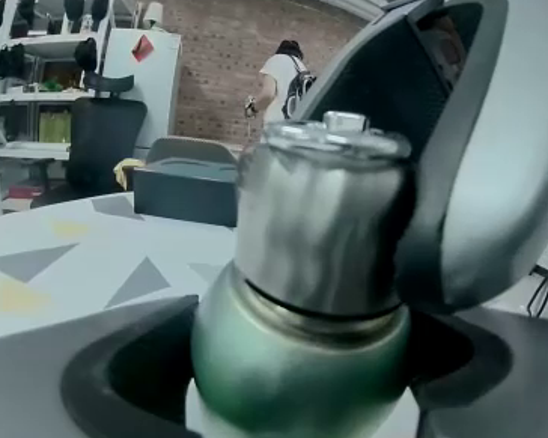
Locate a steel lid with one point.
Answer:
[318, 211]

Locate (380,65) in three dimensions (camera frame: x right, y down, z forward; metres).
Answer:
(0.047, -0.069, 0.081)

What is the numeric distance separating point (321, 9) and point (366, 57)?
2960 mm

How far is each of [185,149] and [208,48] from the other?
1770 mm

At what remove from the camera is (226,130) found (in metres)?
2.185

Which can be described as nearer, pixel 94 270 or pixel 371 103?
pixel 371 103

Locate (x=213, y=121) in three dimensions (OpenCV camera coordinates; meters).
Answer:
(-0.629, -0.966, 2.118)

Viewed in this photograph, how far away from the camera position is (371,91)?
0.087 metres

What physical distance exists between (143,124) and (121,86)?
1.003 feet

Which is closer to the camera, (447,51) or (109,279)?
(447,51)

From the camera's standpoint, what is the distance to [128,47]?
1185 millimetres

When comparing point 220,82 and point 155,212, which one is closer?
point 155,212

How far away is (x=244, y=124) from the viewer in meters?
2.207

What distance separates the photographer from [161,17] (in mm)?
1373

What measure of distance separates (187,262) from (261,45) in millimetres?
2487

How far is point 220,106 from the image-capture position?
2.081 meters

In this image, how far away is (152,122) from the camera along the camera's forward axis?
1443mm

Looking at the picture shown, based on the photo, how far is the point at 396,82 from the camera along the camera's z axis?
0.085 m

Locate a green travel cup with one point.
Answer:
(295, 386)
